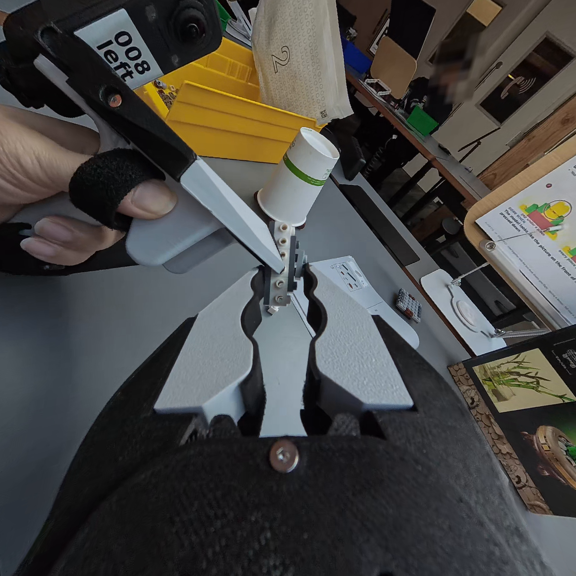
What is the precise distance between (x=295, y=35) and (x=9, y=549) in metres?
0.65

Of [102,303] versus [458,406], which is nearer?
[458,406]

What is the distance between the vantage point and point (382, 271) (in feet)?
1.54

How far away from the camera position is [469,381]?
37.3cm

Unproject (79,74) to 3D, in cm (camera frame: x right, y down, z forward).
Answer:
(-8.4, -8.6, 9.8)

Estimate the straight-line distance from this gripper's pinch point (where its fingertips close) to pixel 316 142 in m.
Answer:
0.25

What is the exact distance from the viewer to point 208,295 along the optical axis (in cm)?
26.4

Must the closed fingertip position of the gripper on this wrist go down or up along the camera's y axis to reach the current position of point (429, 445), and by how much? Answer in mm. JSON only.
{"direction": "down", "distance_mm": 49}

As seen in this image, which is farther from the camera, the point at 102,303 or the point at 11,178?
the point at 102,303

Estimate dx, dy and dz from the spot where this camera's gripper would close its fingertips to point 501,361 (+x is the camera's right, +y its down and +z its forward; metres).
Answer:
(0.305, 0.118, 0.191)

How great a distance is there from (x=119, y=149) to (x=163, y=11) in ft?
0.31

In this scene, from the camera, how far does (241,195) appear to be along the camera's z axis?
0.39 meters

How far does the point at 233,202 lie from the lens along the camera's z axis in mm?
117

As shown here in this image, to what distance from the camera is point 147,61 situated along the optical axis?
15.2cm

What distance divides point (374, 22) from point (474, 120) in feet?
8.82

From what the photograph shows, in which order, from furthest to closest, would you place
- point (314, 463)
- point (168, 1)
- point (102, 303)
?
point (102, 303) > point (168, 1) > point (314, 463)

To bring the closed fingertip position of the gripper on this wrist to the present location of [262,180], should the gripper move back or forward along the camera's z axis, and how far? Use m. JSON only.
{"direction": "forward", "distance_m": 0.288}

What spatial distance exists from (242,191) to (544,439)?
1.755 feet

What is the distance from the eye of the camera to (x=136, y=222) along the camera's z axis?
0.399 ft

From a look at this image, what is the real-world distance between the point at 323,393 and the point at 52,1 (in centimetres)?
22.4

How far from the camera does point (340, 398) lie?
6.7 centimetres

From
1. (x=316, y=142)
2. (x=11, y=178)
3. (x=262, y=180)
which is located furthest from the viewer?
(x=262, y=180)

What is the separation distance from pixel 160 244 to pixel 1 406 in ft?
0.51

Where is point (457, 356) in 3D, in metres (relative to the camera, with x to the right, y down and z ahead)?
(0.305, 0.124, 0.435)

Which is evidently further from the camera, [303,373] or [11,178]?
[303,373]

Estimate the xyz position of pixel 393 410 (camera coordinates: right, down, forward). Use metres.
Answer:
(0.027, 0.032, 0.063)

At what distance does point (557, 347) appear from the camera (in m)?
0.30
